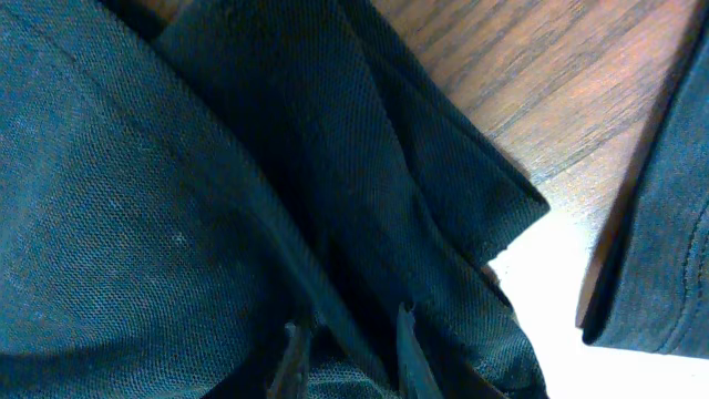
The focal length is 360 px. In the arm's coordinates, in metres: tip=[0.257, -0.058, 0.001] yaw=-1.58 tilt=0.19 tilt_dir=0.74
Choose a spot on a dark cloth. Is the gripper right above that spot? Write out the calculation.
Dark cloth: at (255, 183)
Spot straight below the gripper: (350, 329)
Offset right in the picture ≈ -0.024 m
Offset up in the picture ≈ 0.039 m
Picture right, in the arm's axes = (cos(yaw), sin(yaw)) = (cos(-1.58), sin(-1.58)) = (-0.009, -1.000)
Picture up, in the arm's axes = (-sin(yaw), cos(yaw)) = (1.000, -0.009)
Move = offset right × picture right + offset up × picture up = -0.024 × (-0.009, -1.000) + 0.039 × (1.000, -0.009) = (0.039, 0.024) m
Target = tip + move = (0.257, -0.058) + (0.039, 0.024) = (0.296, -0.034) m
Distance to move = √(0.039² + 0.024²) = 0.046 m
Lined up (within 0.02 m)? 0.046 ≥ 0.02, so no
